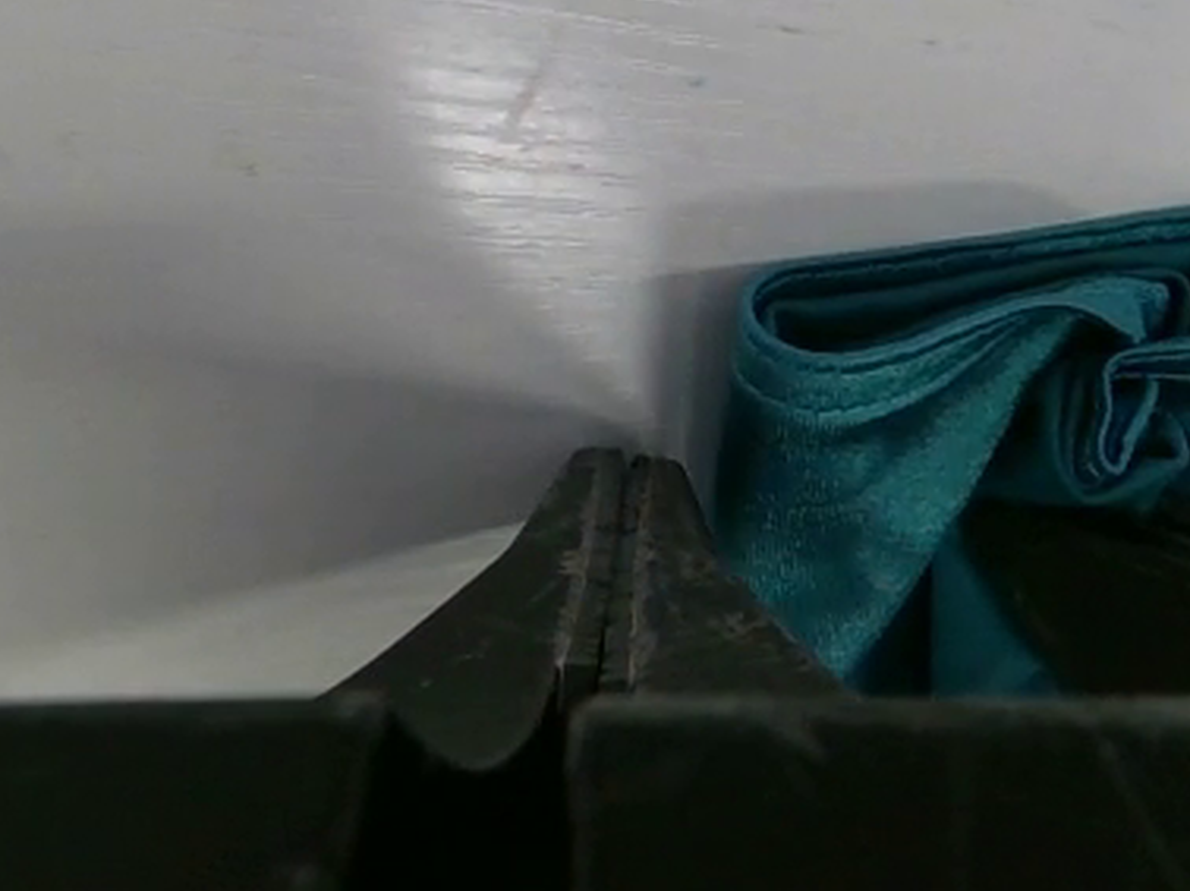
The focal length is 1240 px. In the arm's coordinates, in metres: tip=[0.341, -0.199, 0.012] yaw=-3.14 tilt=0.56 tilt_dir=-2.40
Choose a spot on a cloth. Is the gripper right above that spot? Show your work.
Cloth: pixel (1068, 363)
Spot straight below the gripper: (621, 467)
Offset right in the picture: about 0.057 m
Offset up in the picture: about 0.008 m
Picture right, in the arm's axes = (cos(yaw), sin(yaw)) = (cos(-3.14), sin(-3.14)) = (-1.000, -0.002)
Picture up, in the arm's axes = (-sin(yaw), cos(yaw)) = (0.002, -1.000)
Move = offset right * picture right + offset up * picture up = 0.057 * (-1.000, -0.002) + 0.008 * (0.002, -1.000) = (-0.057, -0.008) m
Goal = tip + move = (0.341, -0.199) + (-0.057, -0.008) = (0.284, -0.207) m
Length of the move = sqrt((-0.057)^2 + (-0.008)^2) = 0.058 m
Lined up (within 0.02 m)? 0.058 >= 0.02, so no
